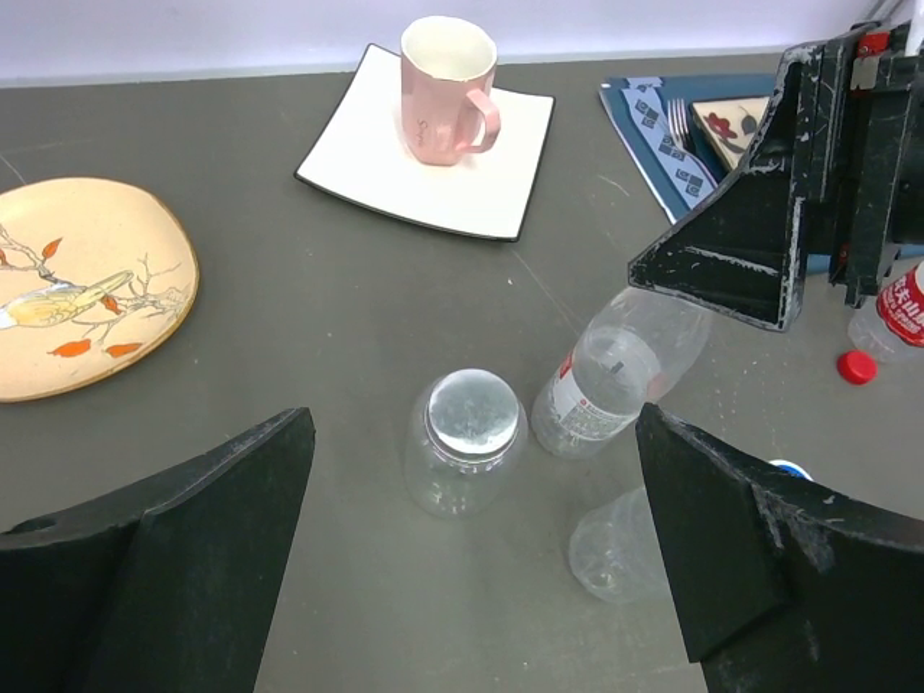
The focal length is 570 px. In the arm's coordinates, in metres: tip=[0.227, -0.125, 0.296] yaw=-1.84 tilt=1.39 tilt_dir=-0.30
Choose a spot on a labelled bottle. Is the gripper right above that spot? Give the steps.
Labelled bottle: at (640, 345)
Spot straight below the gripper: (414, 574)
Gap right in the image ≈ 0.110 m
Gap up in the image ≈ 0.098 m
Image right, in the arm's axes = (cos(yaw), sin(yaw)) = (cos(-1.84), sin(-1.84)) = (-0.266, -0.964)
Image up, in the arm's axes = (-sin(yaw), cos(yaw)) = (0.964, -0.266)
Move = gap right · image right + gap up · image up = 0.110 · (-0.266, -0.964) + 0.098 · (0.964, -0.266) = (0.065, -0.132) m
New position = tip + move = (0.227, -0.125) + (0.065, -0.132) = (0.292, -0.257) m
Distance to move = √(0.065² + (-0.132)²) = 0.147 m
Lined up (within 0.02 m)? 0.147 ≥ 0.02, so no
